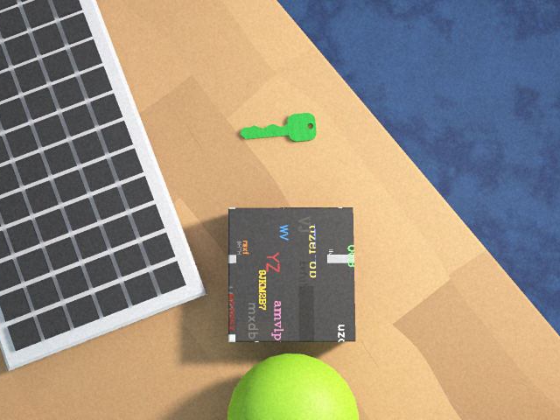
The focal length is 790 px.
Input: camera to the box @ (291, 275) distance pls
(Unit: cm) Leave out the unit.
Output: 47.2
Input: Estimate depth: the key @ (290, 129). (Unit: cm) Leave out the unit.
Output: 51.0
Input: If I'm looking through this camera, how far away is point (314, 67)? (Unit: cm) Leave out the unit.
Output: 51.9
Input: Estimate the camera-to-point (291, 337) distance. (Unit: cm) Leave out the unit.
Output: 46.8
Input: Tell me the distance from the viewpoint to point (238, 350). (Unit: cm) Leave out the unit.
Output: 49.5
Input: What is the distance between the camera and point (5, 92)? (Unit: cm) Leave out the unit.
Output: 49.2
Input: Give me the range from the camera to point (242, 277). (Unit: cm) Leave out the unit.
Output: 47.1
